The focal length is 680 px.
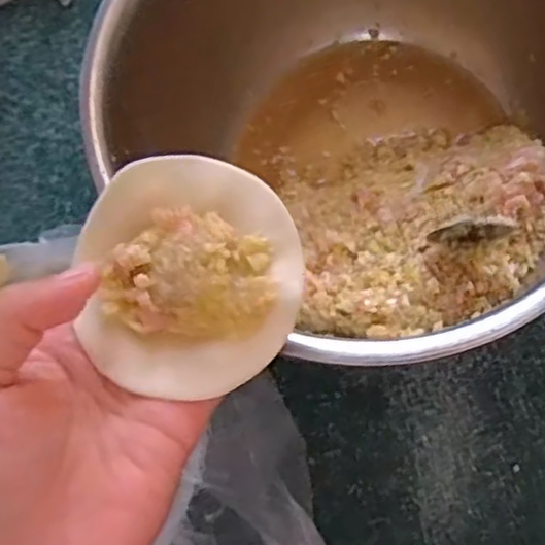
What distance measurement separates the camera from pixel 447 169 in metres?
0.362

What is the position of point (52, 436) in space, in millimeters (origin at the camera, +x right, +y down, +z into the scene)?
(-66, 51, 225)

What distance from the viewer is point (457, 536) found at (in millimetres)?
349

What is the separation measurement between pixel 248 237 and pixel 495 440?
0.206 m

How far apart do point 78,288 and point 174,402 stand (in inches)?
1.89

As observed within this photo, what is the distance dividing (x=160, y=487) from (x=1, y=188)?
282mm

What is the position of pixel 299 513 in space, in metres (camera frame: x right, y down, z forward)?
(0.015, 0.116, 0.325)

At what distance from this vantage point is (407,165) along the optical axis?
0.389 meters

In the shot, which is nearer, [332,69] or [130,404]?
[130,404]

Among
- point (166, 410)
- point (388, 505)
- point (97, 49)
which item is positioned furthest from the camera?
point (388, 505)

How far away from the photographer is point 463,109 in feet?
1.332

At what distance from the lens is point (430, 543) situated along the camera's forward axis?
35.1 centimetres

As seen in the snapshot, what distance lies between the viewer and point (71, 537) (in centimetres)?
21.7

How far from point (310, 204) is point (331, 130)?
60 mm

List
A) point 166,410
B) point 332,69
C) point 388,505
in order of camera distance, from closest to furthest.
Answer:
point 166,410
point 388,505
point 332,69

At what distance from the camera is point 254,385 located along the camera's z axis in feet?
1.133

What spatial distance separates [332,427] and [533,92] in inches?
8.86

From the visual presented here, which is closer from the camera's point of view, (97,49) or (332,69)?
(97,49)

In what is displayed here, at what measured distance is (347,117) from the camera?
419mm

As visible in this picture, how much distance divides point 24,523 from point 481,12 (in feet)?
1.104

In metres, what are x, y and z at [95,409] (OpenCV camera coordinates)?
(-0.057, 0.046, 0.242)

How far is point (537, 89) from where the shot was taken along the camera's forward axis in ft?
1.217
